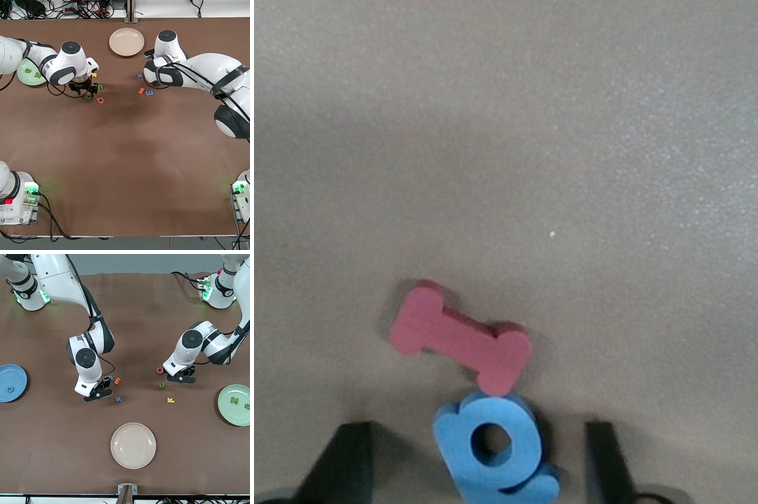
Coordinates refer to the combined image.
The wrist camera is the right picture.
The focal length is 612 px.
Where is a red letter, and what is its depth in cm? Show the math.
Position in the image: (462, 338)
Edge pixels: (399, 308), (521, 370)
Apparent size = √((521 − 399)² + (370 − 308)²) = 137 px
Physical size ≈ 3.2 cm
Distance = focal length × physical size ÷ apparent size = 612 × 3.2 ÷ 137 = 14.3 cm
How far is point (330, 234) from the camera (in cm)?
14.9
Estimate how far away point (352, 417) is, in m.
0.154
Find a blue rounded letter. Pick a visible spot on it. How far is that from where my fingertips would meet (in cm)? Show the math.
Where the fingertips would meet: at (476, 452), depth ≈ 16.4 cm
Blue rounded letter: at (495, 456), depth ≈ 15.4 cm
Forward = object depth − fingertip depth = 15.4 − 16.4 = -1.0 cm
Right of the fingertips ≈ 0.6 cm
Down from the fingertips ≈ -0.3 cm
Distance = √(forward² + right² + down²) = √((-1.0)² + 0.6² + (-0.3)²) = 1.2 cm
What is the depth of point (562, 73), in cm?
14.7
